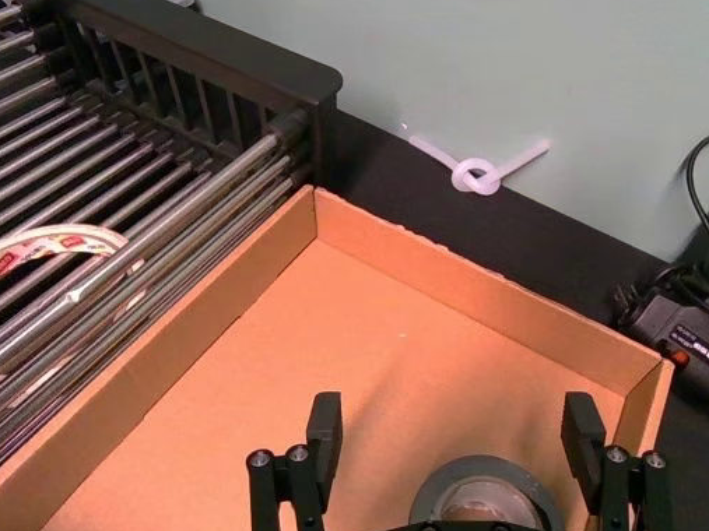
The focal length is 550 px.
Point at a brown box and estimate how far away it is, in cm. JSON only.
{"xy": [453, 362], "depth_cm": 27.6}
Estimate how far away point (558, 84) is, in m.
0.299
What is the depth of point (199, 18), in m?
0.305
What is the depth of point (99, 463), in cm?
22.6
